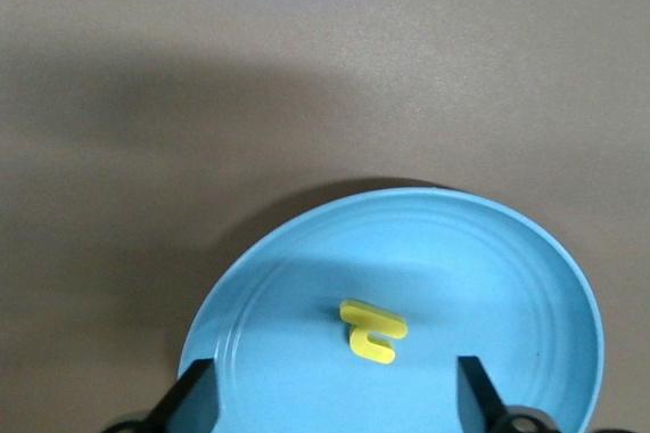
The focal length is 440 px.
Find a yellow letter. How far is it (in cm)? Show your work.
Pixel: (371, 329)
Opposite edges: (359, 356), (377, 308)
Size in the image = √((377 - 359)² + (356 - 308)²) = 51 px
Actual size ≈ 2.4 cm
Distance from the camera = focal length × actual size / size in the image = 440 × 2.4 / 51 = 20.7 cm
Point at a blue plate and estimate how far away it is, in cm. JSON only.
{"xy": [501, 274], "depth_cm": 21.0}
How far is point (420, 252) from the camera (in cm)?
20.3
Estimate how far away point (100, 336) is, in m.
0.20
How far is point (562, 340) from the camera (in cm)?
21.8
